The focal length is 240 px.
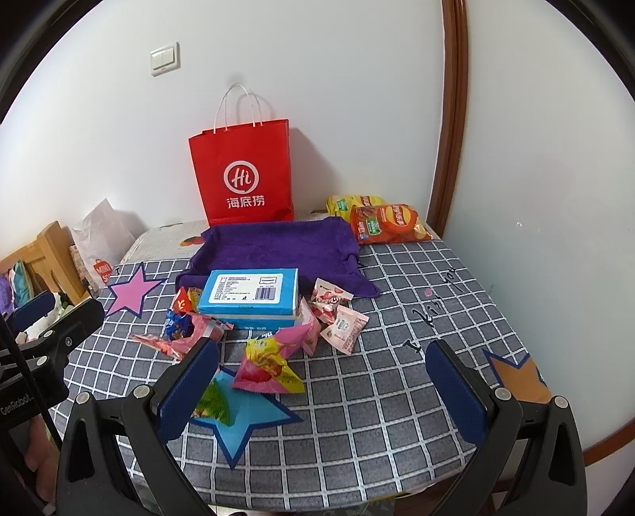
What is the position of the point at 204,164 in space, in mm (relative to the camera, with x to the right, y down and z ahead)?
(-272, -242, 477)

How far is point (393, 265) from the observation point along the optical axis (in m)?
0.498

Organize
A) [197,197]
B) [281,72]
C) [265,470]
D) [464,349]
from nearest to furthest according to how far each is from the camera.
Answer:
1. [265,470]
2. [464,349]
3. [281,72]
4. [197,197]

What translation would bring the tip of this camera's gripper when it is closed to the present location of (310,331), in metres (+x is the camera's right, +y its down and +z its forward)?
(-0.018, 0.049, 0.207)

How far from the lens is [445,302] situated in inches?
16.21

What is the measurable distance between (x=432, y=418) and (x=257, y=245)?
493 mm

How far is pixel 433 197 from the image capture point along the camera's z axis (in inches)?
28.76

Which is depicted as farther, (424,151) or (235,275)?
(424,151)

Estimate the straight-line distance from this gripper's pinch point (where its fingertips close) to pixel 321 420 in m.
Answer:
0.198

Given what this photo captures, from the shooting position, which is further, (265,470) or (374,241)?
(374,241)

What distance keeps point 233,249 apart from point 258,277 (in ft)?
0.656

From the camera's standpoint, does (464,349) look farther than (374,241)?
No

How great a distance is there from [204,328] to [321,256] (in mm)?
292

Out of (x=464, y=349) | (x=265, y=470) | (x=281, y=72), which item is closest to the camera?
(x=265, y=470)

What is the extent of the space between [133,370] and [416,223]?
2.177 ft

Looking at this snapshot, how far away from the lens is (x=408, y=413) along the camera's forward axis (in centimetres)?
26.1

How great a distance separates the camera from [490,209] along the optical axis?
520mm

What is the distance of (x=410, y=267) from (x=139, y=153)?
800 mm

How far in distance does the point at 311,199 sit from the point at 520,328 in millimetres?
679

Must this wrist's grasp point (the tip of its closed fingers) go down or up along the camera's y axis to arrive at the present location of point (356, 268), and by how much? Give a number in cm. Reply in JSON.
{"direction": "up", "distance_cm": 3.9}

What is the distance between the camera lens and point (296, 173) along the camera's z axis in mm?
644

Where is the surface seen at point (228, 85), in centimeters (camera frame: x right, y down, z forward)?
(-23.8, -46.9, 45.4)

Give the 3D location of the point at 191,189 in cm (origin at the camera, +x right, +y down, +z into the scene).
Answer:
(-38.7, -23.7, 61.8)

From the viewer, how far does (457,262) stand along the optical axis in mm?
509

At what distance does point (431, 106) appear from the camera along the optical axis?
54.7cm

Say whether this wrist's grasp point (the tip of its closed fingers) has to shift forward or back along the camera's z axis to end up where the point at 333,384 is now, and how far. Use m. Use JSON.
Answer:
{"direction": "forward", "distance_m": 0.169}

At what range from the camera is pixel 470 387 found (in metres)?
0.068
